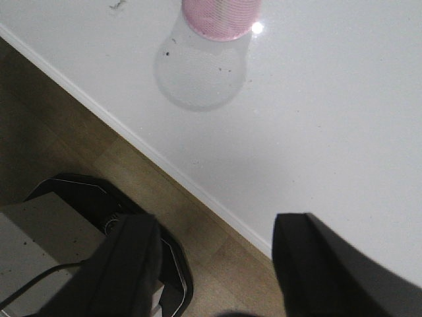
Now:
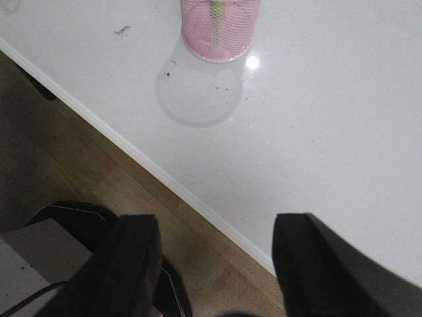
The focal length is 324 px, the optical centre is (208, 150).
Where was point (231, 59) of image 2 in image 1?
[235, 37]
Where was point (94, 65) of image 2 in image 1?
[89, 42]
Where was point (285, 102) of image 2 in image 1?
[292, 84]
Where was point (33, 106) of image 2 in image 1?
[30, 76]
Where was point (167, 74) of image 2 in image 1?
[167, 53]
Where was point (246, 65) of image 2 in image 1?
[251, 45]
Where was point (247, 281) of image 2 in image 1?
[246, 252]
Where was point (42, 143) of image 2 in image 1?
[40, 115]
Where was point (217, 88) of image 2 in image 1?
[219, 69]
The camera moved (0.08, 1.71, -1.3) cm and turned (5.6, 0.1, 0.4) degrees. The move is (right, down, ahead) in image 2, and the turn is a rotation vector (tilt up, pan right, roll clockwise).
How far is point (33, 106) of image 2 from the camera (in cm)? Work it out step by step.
Match in image 1: (30, 76)
Lens distortion: small
Without the rotation = (30, 76) rotated by (-5.6, -0.1, -0.4) degrees = (32, 110)
Disparity in y = 110 - 106 = 4 px, too small to triangulate
Estimated depth ≈ 118.1 cm
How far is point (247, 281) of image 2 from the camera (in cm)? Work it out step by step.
Match in image 1: (246, 252)
Lens distortion: small
Without the rotation = (246, 252) rotated by (-5.6, -0.1, -0.4) degrees = (248, 288)
Disparity in y = 288 - 281 = 7 px, too small to triangulate
Estimated depth ≈ 102.1 cm
